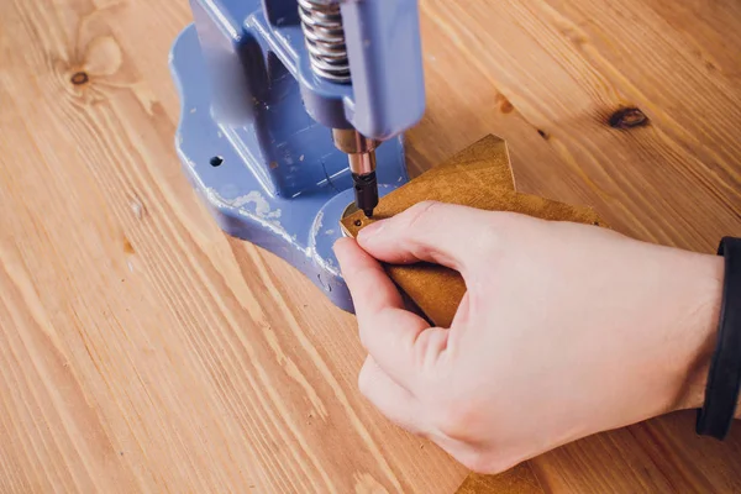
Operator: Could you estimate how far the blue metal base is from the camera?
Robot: ~50.7 cm
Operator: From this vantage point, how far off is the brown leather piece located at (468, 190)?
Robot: ~46.0 cm
